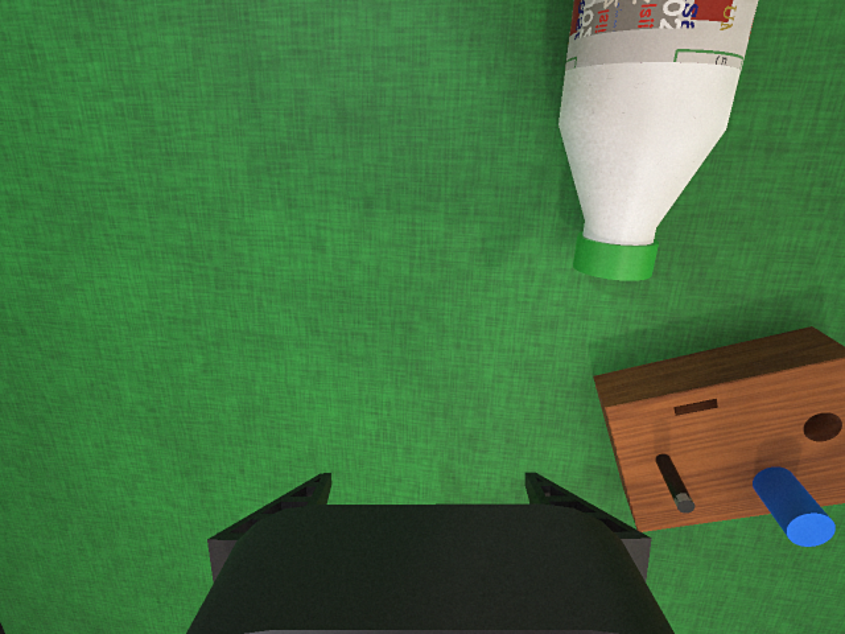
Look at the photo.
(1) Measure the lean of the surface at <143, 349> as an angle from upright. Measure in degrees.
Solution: 90
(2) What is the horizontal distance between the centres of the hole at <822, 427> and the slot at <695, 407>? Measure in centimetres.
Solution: 5.1
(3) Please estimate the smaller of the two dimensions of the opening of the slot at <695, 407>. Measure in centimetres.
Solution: 0.5
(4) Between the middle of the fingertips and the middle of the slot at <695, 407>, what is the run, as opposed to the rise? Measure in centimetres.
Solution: 10.8
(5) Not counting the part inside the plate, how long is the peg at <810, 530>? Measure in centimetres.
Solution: 2.8
